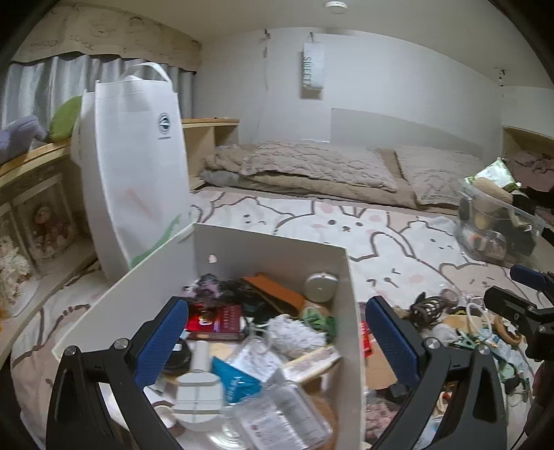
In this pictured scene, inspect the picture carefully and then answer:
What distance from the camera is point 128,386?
0.139ft

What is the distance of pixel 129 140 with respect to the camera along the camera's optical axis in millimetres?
266

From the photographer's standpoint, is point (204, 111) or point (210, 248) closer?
point (210, 248)

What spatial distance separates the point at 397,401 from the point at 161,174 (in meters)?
0.51

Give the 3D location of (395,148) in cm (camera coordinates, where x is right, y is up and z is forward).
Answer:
(68.4, 50.2, 98.3)

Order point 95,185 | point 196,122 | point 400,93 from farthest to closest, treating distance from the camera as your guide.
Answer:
point 400,93 > point 196,122 > point 95,185

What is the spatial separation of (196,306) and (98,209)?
23.0 centimetres

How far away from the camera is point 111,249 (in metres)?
0.29

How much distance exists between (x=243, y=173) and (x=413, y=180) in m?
0.78

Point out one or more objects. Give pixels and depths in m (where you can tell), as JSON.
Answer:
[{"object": "brown wallet", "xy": [277, 291], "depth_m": 0.318}, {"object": "clear plastic packet", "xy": [284, 412]}, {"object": "blue-and-white packet", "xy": [235, 377], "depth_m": 0.182}, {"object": "round metal tin", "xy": [322, 286], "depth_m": 0.330}, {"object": "red book", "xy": [218, 322], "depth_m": 0.276}, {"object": "wooden shelf", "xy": [31, 156]}]

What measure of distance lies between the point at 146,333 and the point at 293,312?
24.3 cm

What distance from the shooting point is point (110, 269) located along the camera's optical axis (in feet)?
1.03

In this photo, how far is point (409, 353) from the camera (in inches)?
2.38

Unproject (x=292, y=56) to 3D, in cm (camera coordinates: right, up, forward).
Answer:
(10.5, 105.2, 90.5)

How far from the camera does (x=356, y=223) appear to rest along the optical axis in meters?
0.61

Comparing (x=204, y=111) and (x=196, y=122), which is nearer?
(x=196, y=122)

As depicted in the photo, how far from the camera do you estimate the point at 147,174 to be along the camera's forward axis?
1.055 ft

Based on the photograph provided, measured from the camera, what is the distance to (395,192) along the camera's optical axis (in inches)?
30.78
